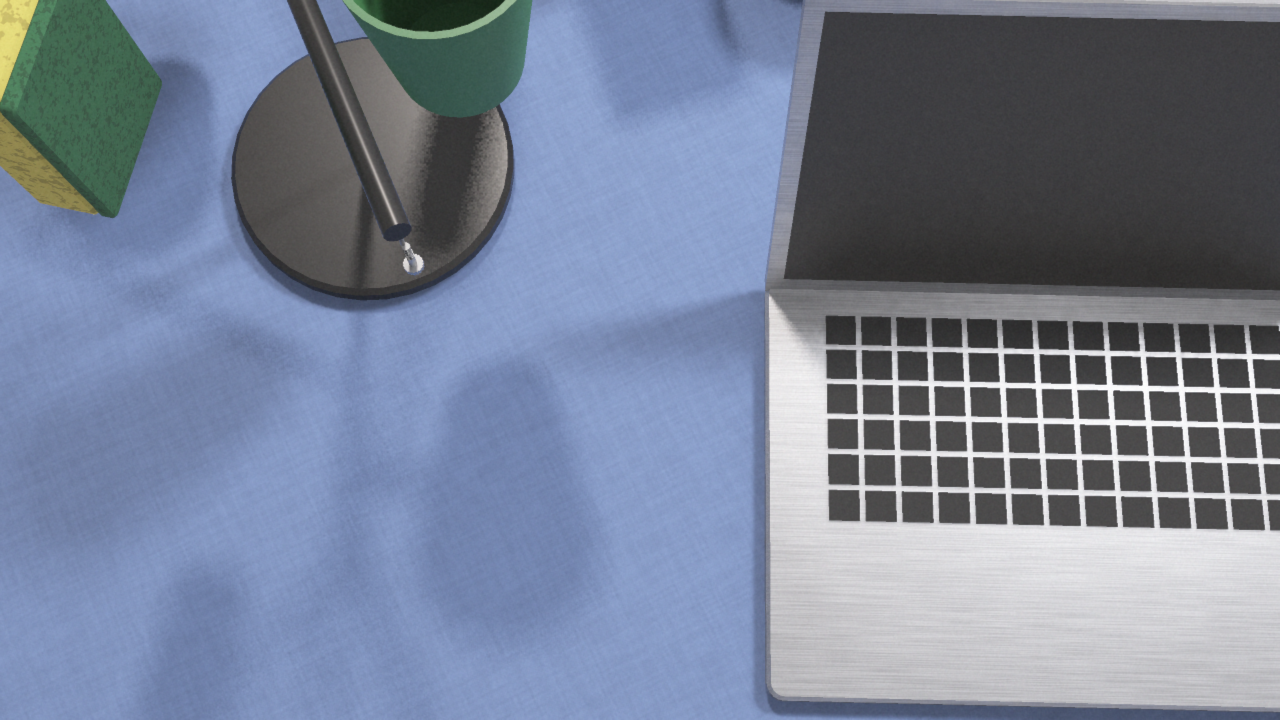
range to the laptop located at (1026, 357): 74.3 cm
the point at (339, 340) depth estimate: 75.7 cm
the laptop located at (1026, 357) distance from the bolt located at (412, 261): 38.6 cm
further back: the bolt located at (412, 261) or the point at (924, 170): The point at (924, 170)
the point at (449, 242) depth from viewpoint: 75.8 cm
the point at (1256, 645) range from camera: 70.3 cm
